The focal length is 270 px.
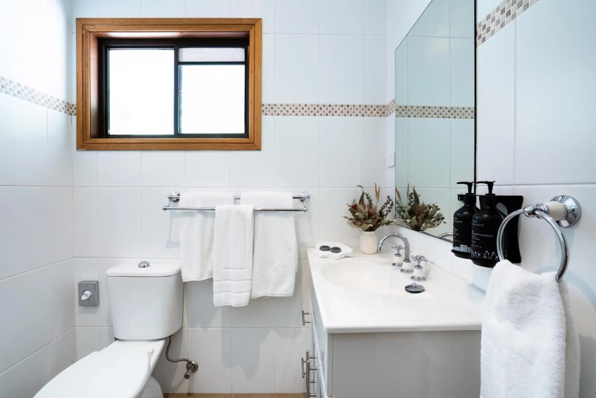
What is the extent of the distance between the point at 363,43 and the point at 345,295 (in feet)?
4.53

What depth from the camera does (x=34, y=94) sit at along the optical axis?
131 cm

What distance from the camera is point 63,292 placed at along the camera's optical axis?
148cm

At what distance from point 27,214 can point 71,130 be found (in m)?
0.53

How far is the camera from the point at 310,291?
1.27m

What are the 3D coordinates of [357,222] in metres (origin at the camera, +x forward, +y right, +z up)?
(1.42, 0.31, -0.12)

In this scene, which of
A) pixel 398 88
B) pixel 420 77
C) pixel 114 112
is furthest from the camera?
pixel 114 112

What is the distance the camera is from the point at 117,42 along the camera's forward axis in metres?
1.63

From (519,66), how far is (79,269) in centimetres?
211

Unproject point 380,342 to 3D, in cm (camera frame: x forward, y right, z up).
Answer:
(65, 20, -34)

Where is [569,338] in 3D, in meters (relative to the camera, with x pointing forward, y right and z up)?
(0.48, 0.47, -0.24)

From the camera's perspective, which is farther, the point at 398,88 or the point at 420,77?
the point at 398,88

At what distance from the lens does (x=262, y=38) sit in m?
1.52

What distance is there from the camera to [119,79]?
167 centimetres

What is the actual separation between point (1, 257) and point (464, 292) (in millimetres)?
1779

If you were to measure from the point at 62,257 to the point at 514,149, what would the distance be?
6.60 ft

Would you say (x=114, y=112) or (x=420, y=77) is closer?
(x=420, y=77)

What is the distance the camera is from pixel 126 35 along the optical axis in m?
1.58

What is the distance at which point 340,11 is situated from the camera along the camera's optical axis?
1.53m

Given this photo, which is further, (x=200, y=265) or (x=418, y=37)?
(x=200, y=265)

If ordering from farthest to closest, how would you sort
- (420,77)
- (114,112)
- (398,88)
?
(114,112)
(398,88)
(420,77)

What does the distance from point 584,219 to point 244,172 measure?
1.33 metres

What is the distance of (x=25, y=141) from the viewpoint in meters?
1.27
